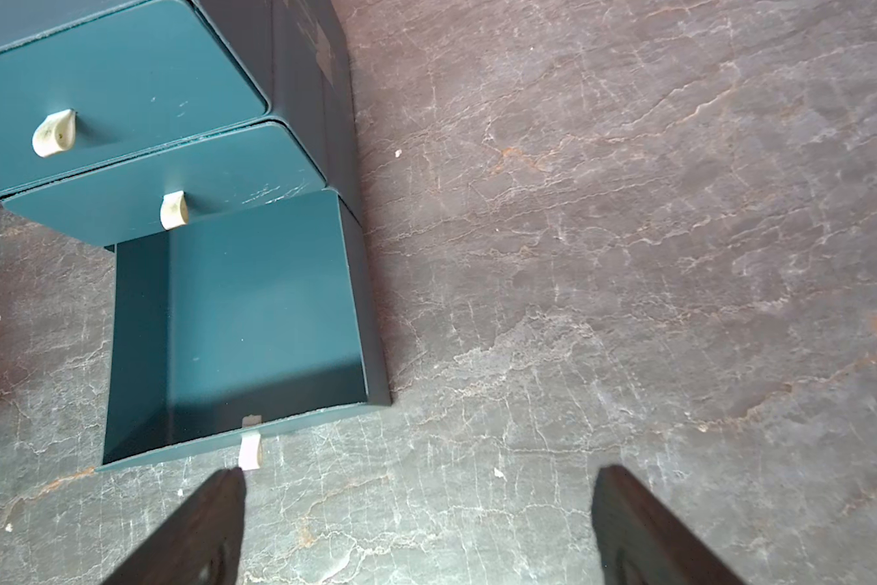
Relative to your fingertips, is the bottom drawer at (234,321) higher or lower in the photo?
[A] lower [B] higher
B
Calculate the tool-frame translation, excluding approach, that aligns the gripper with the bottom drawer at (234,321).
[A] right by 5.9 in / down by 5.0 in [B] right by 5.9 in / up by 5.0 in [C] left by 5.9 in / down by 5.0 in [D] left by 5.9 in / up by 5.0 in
C
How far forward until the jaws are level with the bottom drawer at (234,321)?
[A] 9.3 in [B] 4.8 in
A
